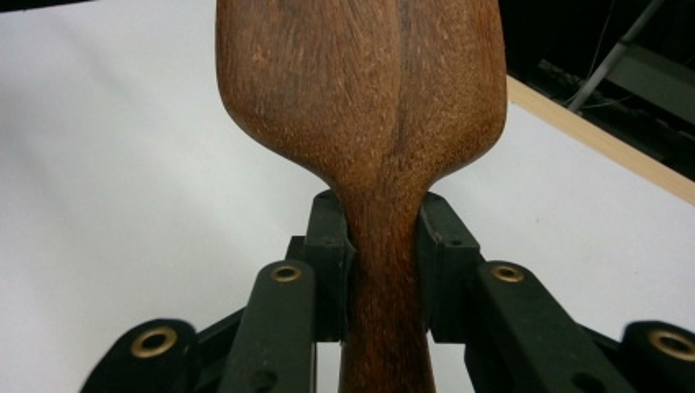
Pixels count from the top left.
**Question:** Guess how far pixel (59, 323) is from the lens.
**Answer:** 19.4 centimetres

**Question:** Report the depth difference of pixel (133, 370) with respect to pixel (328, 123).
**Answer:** -3.9 centimetres

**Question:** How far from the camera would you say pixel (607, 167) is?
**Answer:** 36.7 centimetres

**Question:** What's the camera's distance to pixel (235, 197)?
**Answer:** 26.8 centimetres

